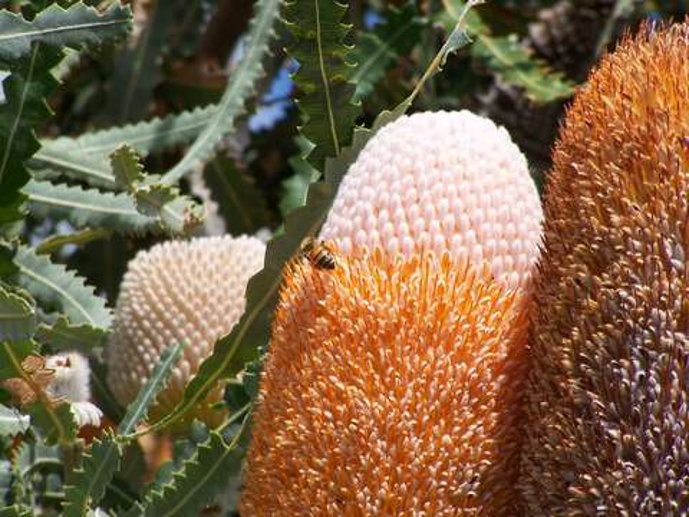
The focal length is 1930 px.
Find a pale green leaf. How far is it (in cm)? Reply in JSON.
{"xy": [61, 289], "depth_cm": 72.5}
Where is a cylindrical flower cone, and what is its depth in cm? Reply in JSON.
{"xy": [178, 313], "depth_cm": 70.8}
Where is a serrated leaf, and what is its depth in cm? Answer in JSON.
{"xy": [129, 137], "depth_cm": 80.3}
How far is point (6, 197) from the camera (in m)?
0.68
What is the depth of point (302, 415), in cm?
53.7
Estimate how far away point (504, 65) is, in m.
0.83
